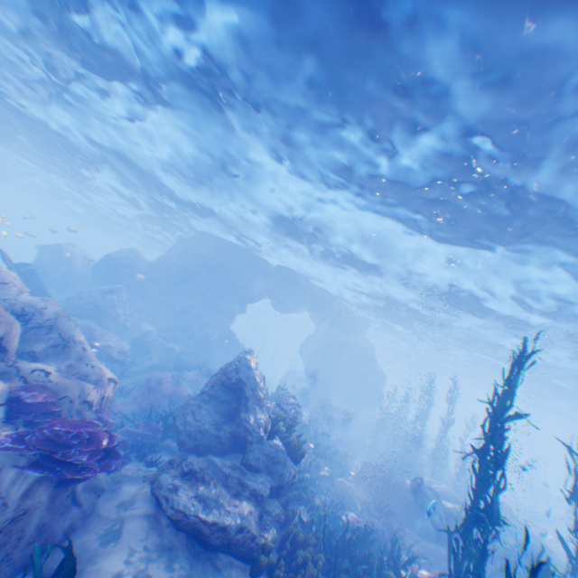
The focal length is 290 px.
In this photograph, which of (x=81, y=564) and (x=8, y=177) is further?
(x=8, y=177)

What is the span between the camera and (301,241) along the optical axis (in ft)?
66.9

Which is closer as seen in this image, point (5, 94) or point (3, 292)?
point (3, 292)

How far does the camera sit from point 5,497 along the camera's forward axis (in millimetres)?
4773

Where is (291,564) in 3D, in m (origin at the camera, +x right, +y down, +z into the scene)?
(0.05, 6.35, 6.65)

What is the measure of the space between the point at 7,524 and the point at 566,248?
17.1 m

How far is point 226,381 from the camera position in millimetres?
10008

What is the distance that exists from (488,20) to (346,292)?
74.0 ft

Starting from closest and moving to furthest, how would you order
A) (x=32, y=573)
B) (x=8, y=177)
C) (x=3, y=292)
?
1. (x=32, y=573)
2. (x=3, y=292)
3. (x=8, y=177)

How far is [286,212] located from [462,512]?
55.8 feet

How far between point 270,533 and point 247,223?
18.0 m

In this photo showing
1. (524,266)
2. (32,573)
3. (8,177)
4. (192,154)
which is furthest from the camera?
(8,177)

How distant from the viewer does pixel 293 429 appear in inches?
412

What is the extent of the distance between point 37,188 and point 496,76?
51.9m

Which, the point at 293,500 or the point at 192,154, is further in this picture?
the point at 192,154

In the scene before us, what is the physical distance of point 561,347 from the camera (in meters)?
19.7

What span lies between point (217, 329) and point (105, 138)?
16.0m

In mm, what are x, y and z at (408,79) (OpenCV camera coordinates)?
(3107, -5429, 7504)

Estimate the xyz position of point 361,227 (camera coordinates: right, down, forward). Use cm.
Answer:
(385, -328, 1531)

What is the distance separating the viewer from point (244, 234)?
77.8ft

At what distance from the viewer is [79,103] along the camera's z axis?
49.0 ft

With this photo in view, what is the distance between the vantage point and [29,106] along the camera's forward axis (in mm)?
17438

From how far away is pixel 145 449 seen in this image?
918 cm
